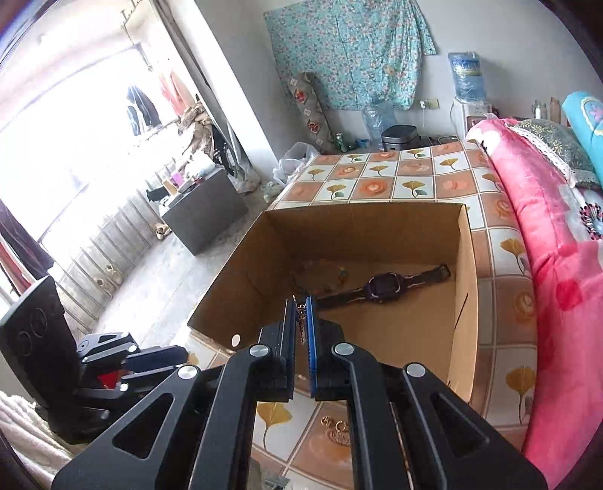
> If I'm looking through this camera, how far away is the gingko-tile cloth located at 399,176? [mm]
510 millimeters
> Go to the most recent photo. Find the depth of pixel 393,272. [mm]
329 millimeters
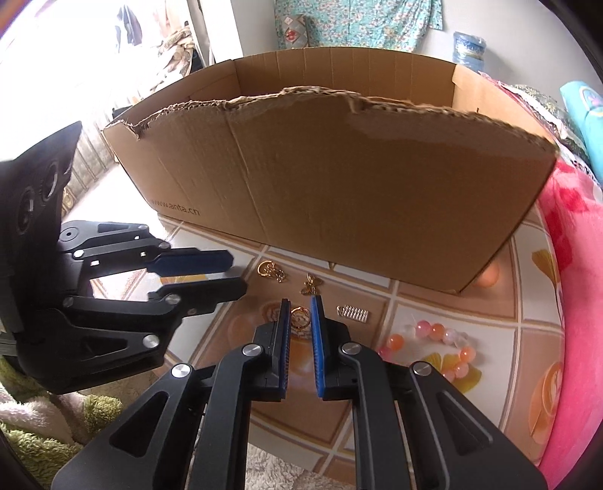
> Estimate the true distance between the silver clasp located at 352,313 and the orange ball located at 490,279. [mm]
105 millimeters
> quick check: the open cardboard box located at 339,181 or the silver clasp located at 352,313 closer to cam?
the open cardboard box
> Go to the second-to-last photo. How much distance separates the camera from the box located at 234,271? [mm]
320 millimeters
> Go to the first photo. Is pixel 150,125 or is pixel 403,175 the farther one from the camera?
pixel 150,125
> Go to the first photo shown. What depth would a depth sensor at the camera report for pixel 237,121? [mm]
1618 millimeters
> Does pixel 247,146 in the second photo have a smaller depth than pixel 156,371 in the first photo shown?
yep
